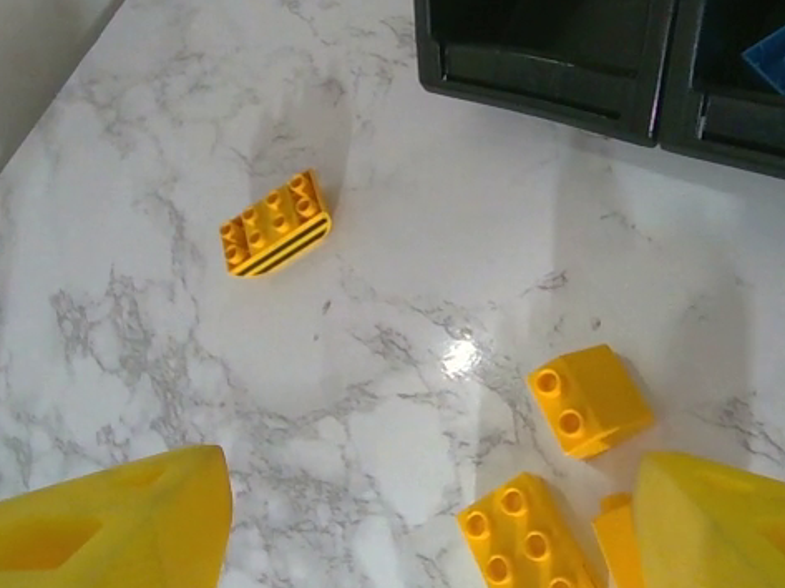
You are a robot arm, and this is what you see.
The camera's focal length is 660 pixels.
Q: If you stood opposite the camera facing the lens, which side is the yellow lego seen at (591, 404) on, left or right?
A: left
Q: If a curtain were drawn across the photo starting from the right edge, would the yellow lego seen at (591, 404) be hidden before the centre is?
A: yes
